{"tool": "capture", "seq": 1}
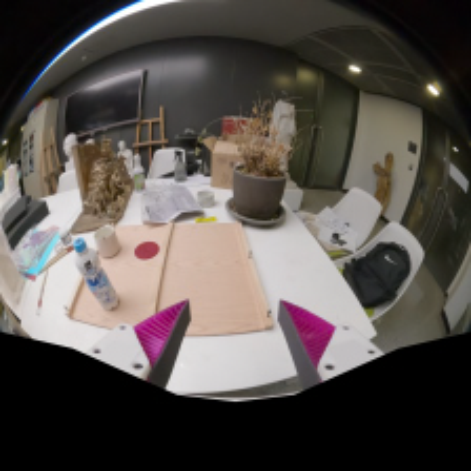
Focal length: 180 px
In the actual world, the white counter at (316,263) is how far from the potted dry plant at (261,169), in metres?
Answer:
0.418 meters.
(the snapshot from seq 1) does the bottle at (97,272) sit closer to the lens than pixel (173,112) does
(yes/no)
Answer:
Yes.
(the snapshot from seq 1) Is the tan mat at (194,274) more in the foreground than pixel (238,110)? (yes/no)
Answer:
Yes.
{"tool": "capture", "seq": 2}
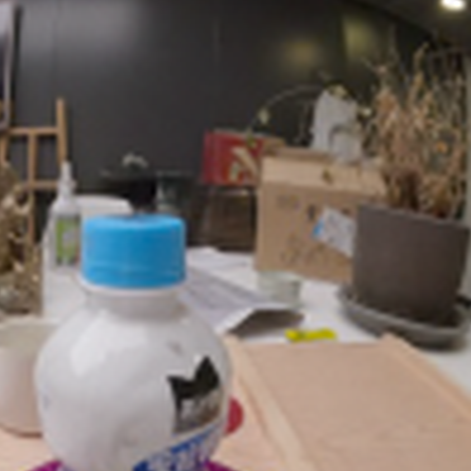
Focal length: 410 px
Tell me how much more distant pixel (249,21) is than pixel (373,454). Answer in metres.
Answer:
2.298 meters.
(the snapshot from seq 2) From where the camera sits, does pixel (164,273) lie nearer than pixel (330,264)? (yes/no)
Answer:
Yes.
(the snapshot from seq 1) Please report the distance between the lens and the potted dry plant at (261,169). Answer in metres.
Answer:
0.698 meters.
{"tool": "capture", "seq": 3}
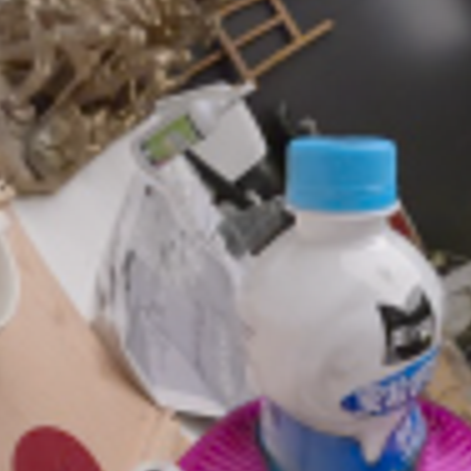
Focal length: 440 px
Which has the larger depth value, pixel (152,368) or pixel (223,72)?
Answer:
Pixel (223,72).
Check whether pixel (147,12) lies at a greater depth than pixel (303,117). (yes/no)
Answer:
No.
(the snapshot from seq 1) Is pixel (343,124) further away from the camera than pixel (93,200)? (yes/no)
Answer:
Yes.
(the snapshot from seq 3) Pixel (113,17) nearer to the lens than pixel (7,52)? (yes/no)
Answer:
No.
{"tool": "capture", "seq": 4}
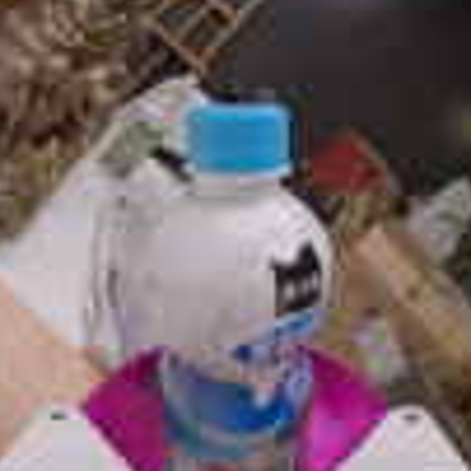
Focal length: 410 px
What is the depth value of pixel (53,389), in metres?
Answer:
0.320 meters.
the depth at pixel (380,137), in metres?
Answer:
2.360 meters.
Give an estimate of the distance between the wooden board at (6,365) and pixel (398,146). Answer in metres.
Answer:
2.507 meters.
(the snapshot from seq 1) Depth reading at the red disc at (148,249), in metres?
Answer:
0.580 meters.
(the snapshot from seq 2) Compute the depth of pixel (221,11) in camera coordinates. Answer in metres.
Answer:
2.555 meters.
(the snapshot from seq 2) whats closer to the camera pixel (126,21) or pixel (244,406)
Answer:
Pixel (244,406).
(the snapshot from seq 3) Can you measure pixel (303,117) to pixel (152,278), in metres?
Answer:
1.954 meters.
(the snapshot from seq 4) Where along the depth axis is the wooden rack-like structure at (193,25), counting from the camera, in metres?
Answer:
2.092 meters.
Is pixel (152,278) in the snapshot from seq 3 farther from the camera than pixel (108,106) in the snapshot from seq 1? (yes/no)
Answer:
No.
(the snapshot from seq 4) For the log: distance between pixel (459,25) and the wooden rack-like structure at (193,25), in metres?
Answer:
1.696 meters.
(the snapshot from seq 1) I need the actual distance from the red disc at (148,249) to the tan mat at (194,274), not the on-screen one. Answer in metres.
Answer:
0.203 meters.
